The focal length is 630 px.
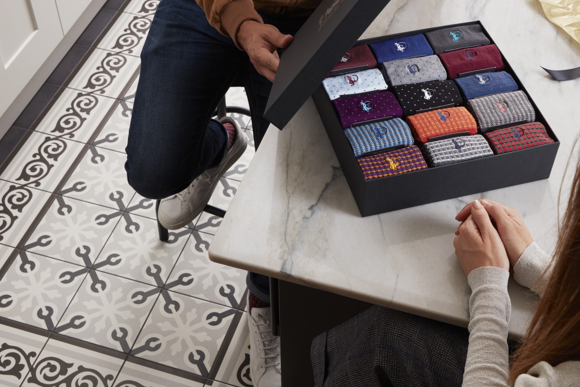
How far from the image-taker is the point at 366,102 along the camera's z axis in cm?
95

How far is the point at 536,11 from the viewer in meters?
1.23

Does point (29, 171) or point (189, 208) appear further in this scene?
point (29, 171)

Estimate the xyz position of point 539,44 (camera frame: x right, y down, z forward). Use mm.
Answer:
(466, -278, 1159)

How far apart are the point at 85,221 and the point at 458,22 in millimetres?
1178

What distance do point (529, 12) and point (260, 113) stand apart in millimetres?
593

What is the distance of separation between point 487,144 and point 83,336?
116 centimetres

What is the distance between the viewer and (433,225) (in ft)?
2.95

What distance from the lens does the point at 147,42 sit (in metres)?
1.40

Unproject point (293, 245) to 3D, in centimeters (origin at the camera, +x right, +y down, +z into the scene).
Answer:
(0, 7, 89)

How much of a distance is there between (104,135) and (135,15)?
602mm

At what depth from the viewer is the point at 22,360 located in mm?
1557

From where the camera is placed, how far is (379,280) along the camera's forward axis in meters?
0.84

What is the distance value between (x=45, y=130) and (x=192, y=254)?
69 centimetres

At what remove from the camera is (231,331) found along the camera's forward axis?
5.35 feet

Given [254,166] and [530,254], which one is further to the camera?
[254,166]

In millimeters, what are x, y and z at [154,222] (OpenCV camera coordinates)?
(-392, 85, 1826)

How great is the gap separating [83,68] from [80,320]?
975 millimetres

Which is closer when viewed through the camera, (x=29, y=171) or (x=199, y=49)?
(x=199, y=49)

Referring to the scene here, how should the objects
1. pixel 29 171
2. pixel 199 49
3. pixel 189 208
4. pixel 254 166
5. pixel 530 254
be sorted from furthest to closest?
pixel 29 171 > pixel 189 208 > pixel 199 49 > pixel 254 166 > pixel 530 254

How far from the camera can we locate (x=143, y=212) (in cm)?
185

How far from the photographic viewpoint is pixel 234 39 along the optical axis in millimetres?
1187

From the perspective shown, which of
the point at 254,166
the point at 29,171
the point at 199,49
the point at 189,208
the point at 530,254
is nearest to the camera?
the point at 530,254
